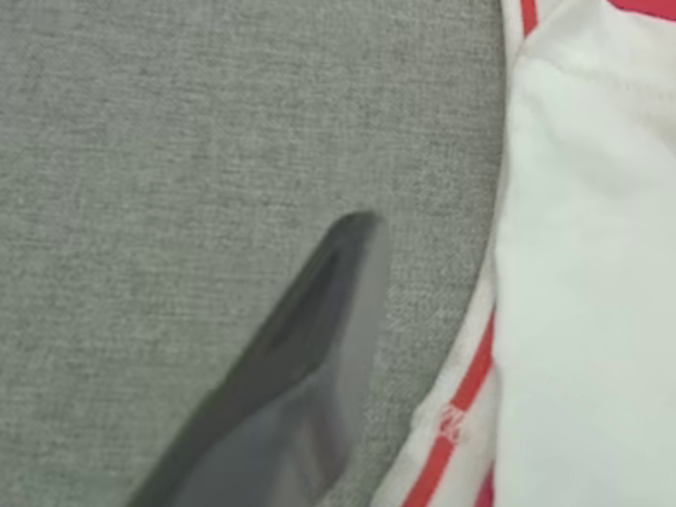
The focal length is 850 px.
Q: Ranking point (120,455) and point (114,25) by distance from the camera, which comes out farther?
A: point (114,25)
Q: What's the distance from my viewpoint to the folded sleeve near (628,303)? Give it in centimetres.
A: 15.6
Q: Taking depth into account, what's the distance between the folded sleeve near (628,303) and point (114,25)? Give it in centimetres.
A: 12.2
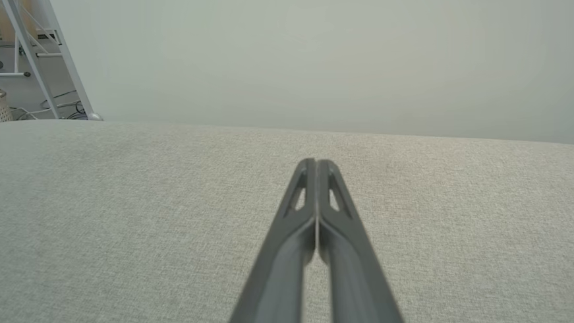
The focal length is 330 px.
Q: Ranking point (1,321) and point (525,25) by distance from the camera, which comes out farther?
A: point (525,25)
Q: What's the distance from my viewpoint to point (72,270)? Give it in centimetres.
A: 27.2
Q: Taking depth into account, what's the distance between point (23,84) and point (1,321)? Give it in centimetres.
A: 234.5
